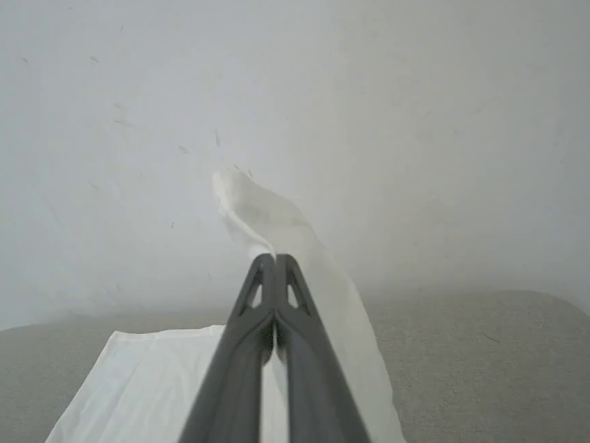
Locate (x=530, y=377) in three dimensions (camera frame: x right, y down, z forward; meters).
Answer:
(0.241, 0.160, 0.350)

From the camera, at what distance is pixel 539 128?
456 mm

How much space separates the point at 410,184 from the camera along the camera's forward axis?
51.3 cm

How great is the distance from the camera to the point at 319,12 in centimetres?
40.8

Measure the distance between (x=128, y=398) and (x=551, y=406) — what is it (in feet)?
1.526

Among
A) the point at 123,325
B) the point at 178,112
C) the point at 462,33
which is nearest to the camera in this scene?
the point at 462,33

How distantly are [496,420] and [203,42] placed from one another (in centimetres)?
53.5

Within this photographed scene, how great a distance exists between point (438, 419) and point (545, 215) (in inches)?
14.45

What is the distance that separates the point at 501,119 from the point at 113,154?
22.54 inches

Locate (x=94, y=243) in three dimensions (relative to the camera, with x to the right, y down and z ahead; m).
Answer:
(-0.391, 0.044, 0.632)

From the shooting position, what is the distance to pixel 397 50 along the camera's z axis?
422mm

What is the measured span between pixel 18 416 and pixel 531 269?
80.3 cm

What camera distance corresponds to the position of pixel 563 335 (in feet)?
1.284

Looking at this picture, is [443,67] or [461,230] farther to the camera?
[461,230]

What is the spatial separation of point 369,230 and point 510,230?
215 millimetres

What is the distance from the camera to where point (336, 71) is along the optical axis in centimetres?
44.1

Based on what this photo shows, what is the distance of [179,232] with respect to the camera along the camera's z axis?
595mm

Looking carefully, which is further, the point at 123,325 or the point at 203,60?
the point at 123,325

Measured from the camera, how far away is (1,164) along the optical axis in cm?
55.8

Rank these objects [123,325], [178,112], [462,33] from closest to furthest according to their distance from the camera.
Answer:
[462,33]
[178,112]
[123,325]

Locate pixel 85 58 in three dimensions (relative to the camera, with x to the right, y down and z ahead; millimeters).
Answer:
(-299, -232, 457)

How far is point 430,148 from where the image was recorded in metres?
0.483
